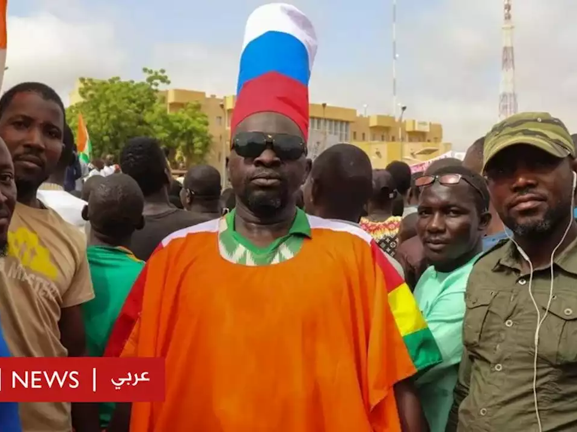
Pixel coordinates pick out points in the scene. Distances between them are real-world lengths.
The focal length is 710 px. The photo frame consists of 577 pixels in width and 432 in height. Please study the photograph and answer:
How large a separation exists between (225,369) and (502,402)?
2.76 ft

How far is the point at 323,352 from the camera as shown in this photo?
7.22ft

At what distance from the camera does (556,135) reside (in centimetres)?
221

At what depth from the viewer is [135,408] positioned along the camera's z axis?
7.31 feet

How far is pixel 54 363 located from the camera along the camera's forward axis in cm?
220

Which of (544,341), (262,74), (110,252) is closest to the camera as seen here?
(544,341)

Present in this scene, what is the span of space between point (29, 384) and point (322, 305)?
899 mm

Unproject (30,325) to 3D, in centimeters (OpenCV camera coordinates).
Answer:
(-84, 36, 231)

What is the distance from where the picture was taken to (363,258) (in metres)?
2.32

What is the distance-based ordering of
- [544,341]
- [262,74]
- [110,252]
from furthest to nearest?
1. [110,252]
2. [262,74]
3. [544,341]

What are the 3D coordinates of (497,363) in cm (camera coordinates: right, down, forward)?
(64, 45, 217)

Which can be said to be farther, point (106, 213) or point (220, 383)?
point (106, 213)

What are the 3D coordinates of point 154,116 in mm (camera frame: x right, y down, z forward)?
(-5987, -4433, 31520)

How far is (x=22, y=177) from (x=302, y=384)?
1223 mm

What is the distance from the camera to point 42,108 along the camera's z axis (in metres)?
2.57

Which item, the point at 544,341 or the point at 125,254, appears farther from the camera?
the point at 125,254

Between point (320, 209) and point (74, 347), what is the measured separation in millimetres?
1459

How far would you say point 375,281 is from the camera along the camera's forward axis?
2.28 metres

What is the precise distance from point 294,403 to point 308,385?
0.07 meters

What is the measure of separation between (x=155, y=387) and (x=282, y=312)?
46 centimetres

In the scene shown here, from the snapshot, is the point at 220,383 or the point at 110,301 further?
the point at 110,301

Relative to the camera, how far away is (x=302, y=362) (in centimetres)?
217

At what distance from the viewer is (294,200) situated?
8.01 feet
